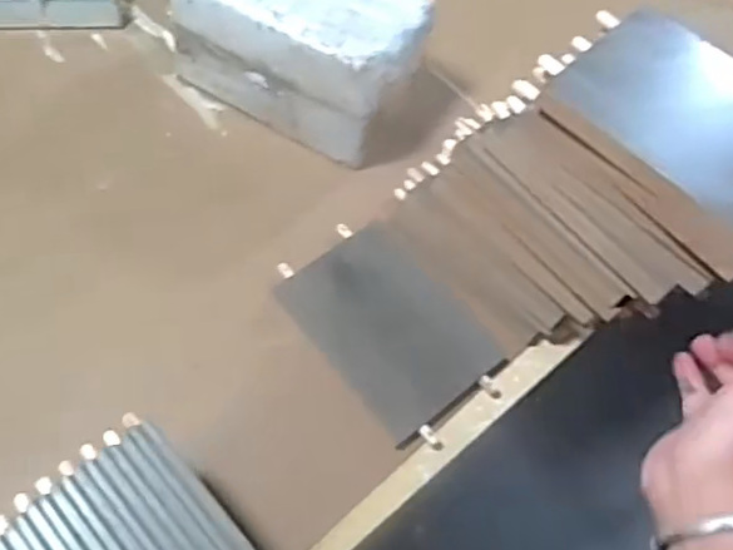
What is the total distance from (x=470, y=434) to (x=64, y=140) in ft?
1.44

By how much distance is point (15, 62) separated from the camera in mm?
680

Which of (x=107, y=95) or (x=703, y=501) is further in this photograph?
(x=107, y=95)

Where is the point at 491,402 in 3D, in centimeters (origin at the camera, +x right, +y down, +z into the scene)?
(9.6, 10.1, 60.4)

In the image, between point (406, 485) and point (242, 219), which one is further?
point (242, 219)

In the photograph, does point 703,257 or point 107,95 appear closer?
point 703,257

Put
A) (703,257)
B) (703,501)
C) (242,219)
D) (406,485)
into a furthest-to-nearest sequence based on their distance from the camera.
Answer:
(242,219), (406,485), (703,257), (703,501)

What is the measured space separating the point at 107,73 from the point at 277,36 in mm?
204

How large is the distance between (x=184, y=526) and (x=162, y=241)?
30.0 centimetres

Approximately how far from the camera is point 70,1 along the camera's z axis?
2.249 ft

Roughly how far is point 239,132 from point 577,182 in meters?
0.32

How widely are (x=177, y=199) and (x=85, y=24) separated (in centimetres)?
20.8

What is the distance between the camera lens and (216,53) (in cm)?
64.1

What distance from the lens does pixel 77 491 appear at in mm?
406

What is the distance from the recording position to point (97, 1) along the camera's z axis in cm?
69.0

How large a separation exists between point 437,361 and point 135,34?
0.43 meters

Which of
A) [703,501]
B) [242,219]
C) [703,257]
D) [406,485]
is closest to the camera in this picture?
[703,501]

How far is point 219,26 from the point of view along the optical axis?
2.011ft

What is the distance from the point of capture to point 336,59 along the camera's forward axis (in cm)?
58.0

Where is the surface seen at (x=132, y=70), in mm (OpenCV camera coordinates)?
(-225, -195, 694)

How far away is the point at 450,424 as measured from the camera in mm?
593

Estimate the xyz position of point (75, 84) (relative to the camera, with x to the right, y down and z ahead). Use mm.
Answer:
(-276, -180, 682)

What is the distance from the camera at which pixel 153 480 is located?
1.374 feet
